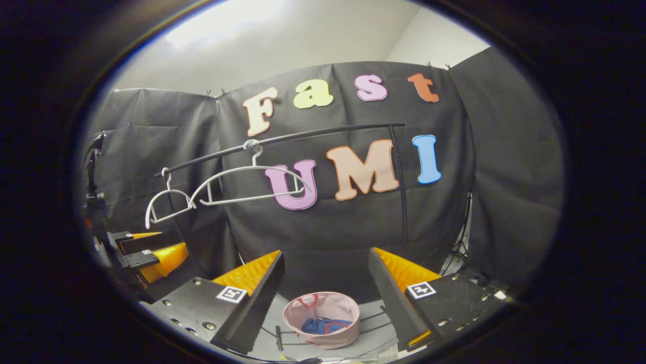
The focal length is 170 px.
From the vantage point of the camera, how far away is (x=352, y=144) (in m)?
0.828

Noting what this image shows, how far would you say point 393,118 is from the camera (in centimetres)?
82.4

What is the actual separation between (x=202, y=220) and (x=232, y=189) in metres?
0.307

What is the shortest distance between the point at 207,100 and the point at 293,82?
63.0 cm

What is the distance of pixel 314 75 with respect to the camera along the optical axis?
2.760ft

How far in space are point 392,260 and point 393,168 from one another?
0.776 meters

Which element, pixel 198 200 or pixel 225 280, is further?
pixel 198 200

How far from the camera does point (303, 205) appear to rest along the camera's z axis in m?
0.899

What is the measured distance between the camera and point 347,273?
3.000ft

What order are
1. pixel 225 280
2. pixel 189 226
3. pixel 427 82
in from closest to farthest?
pixel 225 280 < pixel 189 226 < pixel 427 82

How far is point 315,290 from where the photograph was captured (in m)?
0.960

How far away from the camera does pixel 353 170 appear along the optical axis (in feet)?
2.736

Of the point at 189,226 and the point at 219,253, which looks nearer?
the point at 189,226

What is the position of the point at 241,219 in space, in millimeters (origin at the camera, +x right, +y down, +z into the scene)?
(-540, 246, 934)

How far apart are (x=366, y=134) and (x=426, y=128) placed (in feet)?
1.377

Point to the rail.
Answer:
[303,135]

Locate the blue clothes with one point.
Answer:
(318, 325)

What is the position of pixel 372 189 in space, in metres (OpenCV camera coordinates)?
(0.256, 0.022, 0.843)

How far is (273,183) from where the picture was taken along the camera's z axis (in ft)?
2.997
